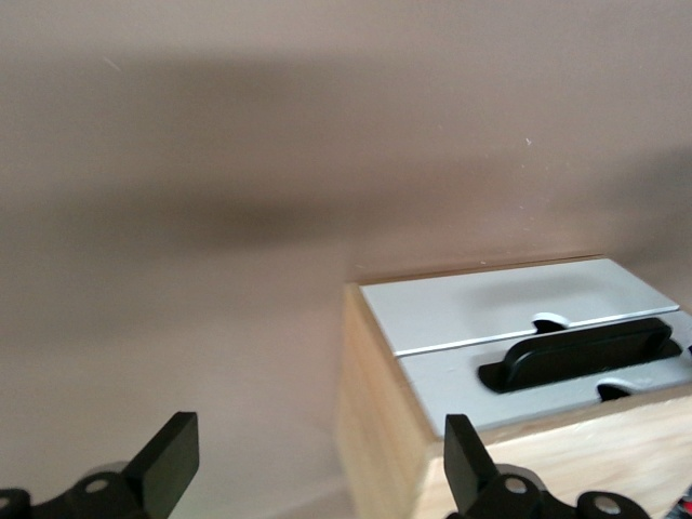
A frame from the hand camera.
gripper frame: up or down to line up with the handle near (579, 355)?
Down.
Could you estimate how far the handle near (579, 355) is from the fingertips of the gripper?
Around 26.5 centimetres.
